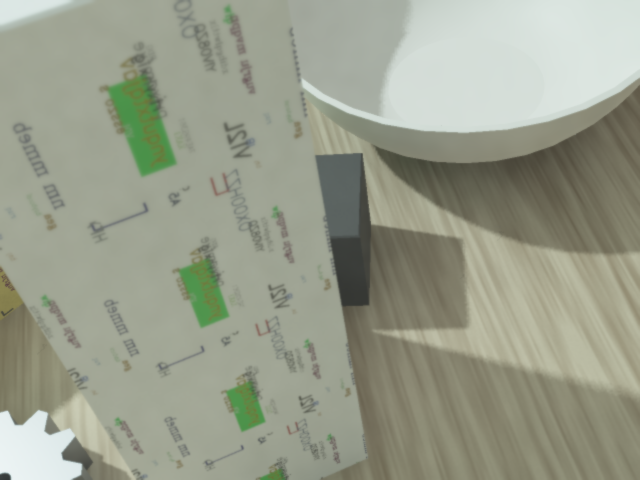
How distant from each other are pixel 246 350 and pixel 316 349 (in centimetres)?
2.2

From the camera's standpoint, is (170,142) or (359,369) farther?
(359,369)

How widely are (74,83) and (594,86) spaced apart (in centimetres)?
28.3

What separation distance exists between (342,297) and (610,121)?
0.489 ft

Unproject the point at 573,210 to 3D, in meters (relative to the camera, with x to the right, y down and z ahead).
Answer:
(0.103, -0.012, 0.363)

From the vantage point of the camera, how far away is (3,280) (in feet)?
1.155

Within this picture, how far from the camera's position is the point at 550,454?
11.69 inches

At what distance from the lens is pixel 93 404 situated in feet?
0.737

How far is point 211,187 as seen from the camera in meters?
0.189

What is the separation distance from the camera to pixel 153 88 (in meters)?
0.166

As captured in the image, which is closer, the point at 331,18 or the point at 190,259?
the point at 190,259

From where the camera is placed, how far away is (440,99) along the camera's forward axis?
16.11 inches

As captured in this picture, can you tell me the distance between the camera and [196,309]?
21.5cm

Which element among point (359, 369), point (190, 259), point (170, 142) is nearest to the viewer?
point (170, 142)

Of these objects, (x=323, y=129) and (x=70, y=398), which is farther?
(x=323, y=129)

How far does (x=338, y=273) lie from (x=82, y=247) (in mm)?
154

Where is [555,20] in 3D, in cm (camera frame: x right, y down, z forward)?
(11.1, -10.4, 42.3)

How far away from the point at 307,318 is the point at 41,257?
0.076 m

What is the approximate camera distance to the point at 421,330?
0.335 meters

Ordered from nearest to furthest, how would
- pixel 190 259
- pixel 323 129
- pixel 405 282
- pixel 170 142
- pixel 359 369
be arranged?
1. pixel 170 142
2. pixel 190 259
3. pixel 359 369
4. pixel 405 282
5. pixel 323 129

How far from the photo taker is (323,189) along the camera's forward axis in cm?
32.9

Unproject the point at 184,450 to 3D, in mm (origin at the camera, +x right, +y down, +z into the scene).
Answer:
(-39, 60, 256)

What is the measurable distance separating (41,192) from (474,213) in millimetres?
228
